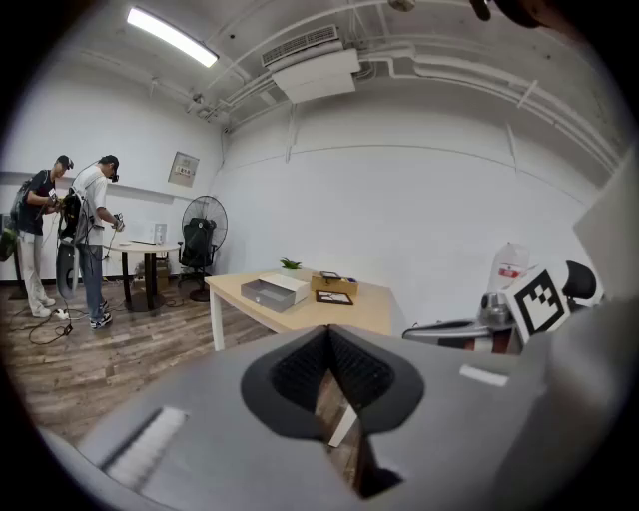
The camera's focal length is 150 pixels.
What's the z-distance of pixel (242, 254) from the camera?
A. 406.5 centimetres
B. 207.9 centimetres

B.

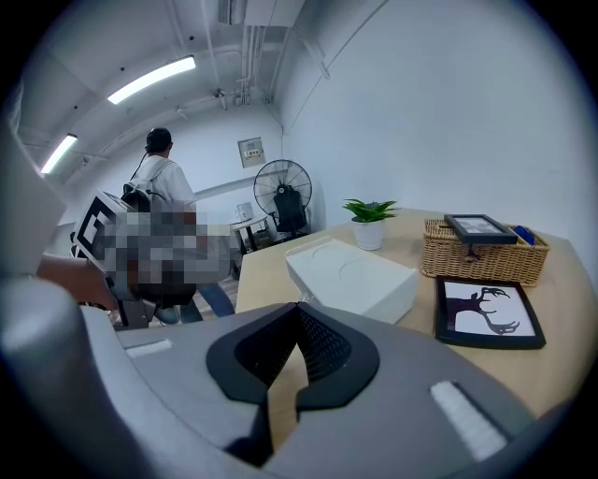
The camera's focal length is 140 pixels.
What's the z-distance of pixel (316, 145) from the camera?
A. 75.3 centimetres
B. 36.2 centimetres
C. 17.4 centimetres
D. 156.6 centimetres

D.

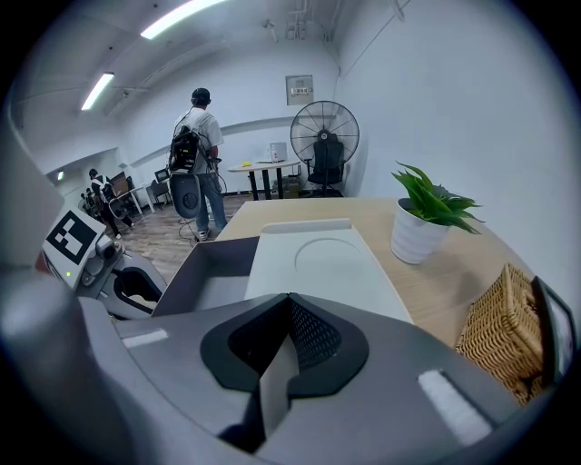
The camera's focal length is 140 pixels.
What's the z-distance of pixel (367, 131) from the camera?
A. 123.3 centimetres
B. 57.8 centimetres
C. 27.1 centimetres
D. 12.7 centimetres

A.

